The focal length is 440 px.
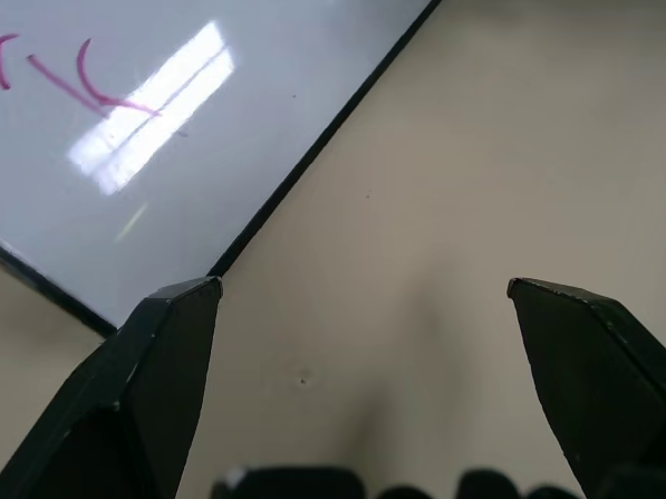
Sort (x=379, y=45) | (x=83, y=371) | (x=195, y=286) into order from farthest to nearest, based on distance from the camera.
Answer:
(x=379, y=45), (x=195, y=286), (x=83, y=371)

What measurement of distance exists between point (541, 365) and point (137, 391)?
0.07 metres

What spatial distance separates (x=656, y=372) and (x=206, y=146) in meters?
0.14

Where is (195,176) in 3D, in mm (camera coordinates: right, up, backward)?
(-49, 26, -156)

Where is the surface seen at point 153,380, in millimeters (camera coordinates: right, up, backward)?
(-27, -20, -65)

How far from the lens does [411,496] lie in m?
0.06

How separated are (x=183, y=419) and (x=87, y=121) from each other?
0.11 meters

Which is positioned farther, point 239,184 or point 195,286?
point 239,184

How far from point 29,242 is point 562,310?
140 mm

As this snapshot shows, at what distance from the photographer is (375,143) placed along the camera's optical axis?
19.3 cm

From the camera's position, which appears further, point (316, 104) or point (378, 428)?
point (316, 104)

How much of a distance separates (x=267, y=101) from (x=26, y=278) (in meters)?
0.10

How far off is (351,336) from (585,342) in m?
0.08

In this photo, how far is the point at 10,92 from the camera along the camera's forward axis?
0.13m

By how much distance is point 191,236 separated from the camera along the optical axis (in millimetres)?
151

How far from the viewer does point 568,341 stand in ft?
0.26

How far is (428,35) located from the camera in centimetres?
22.9

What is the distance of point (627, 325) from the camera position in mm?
70

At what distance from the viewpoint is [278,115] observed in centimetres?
17.7

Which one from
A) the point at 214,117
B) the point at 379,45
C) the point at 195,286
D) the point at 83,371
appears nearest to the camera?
the point at 83,371

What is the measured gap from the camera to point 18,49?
13.3 centimetres

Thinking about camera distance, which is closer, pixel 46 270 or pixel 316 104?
pixel 46 270

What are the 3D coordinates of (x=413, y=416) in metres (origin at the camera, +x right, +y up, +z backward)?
(0.025, -0.051, -0.134)
